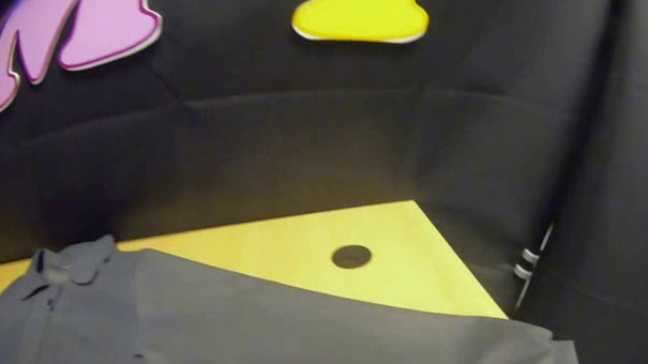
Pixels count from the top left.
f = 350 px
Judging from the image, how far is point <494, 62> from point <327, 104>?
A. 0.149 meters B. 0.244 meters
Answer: B
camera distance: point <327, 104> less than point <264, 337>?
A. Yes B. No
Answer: B
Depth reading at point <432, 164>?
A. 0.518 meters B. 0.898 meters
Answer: A
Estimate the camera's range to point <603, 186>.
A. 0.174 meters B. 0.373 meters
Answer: B
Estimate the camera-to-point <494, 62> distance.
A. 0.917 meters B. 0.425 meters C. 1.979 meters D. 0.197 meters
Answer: B
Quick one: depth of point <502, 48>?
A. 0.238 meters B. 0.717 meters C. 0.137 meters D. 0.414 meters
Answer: D
